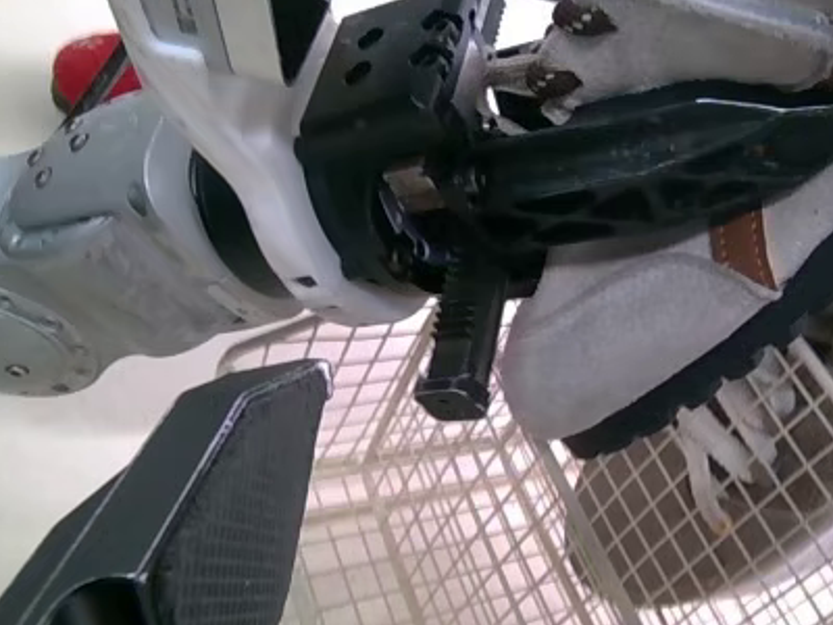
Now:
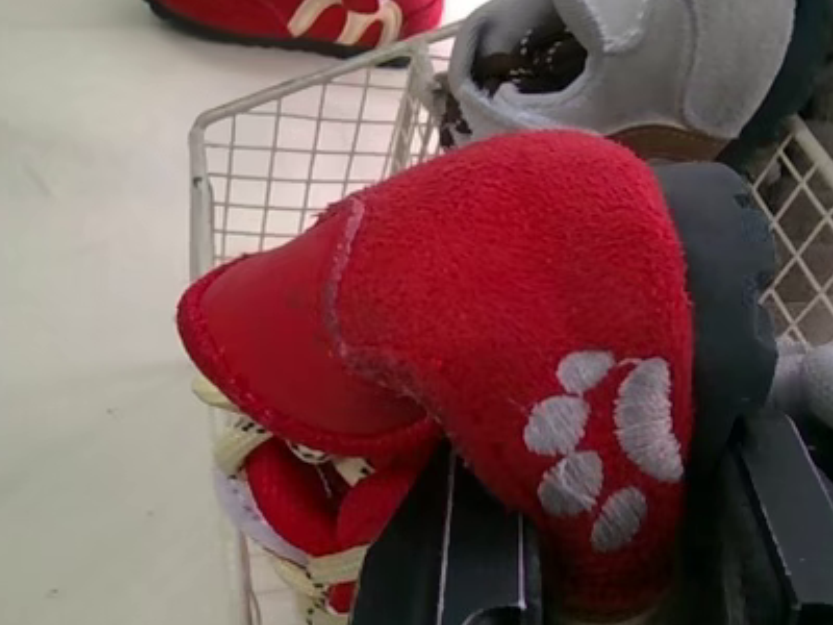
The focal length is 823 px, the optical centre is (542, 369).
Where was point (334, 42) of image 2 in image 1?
hidden
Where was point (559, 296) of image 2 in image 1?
moved
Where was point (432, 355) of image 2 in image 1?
moved
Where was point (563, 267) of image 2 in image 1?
moved
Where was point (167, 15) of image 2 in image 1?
hidden
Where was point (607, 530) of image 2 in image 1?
moved
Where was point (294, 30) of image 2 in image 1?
hidden
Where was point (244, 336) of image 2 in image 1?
moved
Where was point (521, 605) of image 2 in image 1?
on the gripper
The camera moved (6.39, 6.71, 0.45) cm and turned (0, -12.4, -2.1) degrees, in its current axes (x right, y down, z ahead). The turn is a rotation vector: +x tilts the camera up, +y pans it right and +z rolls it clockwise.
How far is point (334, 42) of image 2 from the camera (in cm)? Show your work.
Same point in image 1: hidden, so can't triangulate
Depth ≈ 45.9 cm
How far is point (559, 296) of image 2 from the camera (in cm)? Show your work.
Same point in image 1: it moved, so can't triangulate
Depth ≈ 6.5 cm
